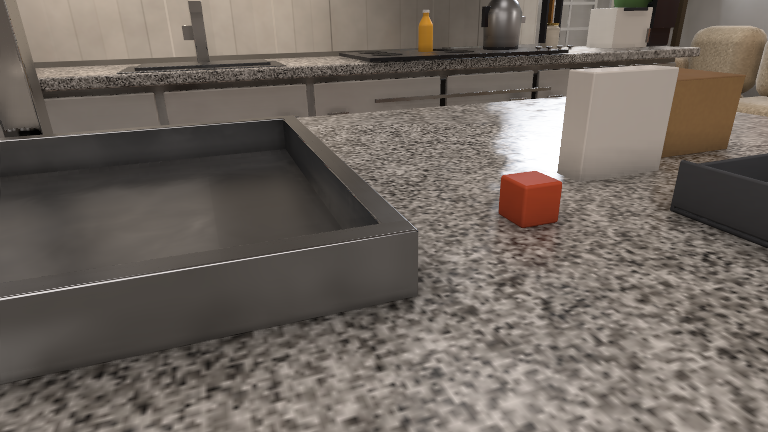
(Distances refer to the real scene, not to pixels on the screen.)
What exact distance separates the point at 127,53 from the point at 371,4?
4.932ft

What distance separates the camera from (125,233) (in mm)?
417

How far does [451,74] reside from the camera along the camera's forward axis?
284.1 centimetres

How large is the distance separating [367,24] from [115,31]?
4.884 feet

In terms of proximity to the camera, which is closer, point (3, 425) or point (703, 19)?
point (3, 425)

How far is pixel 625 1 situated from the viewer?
3.262 meters

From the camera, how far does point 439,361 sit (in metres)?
0.258

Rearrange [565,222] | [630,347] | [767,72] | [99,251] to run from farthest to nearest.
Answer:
1. [767,72]
2. [565,222]
3. [99,251]
4. [630,347]

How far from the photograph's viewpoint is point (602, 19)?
320.3 cm

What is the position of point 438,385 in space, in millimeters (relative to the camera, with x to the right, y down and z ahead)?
(28, 86, 241)

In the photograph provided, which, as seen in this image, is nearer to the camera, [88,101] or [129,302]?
[129,302]

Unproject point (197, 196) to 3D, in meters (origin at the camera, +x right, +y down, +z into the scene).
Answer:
(-0.199, -0.021, 0.506)

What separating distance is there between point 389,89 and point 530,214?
2.407 meters

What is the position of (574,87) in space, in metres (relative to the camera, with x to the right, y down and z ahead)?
(0.212, -0.143, 0.528)

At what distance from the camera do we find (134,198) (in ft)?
1.654

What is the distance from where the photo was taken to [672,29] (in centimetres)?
455.6

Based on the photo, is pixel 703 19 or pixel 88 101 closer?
pixel 88 101

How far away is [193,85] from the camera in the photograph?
2.389 meters

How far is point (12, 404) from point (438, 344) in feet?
0.718

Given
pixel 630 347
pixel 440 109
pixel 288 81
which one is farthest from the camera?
pixel 288 81

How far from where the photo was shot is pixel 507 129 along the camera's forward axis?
0.819 metres

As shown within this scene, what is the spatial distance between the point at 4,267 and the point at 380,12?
3.098 metres

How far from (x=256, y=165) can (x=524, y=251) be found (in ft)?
1.235
